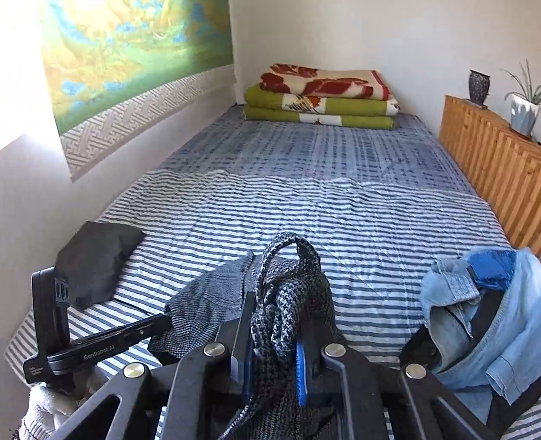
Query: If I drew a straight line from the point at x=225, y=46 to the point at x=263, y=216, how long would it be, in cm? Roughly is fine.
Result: 139 centimetres
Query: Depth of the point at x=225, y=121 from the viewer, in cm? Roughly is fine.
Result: 154 centimetres
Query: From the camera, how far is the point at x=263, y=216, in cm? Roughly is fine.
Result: 74 centimetres
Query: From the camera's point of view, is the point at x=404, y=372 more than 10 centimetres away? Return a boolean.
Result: false
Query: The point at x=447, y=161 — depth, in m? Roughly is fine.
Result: 1.00 metres
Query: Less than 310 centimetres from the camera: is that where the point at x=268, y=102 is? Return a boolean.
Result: true
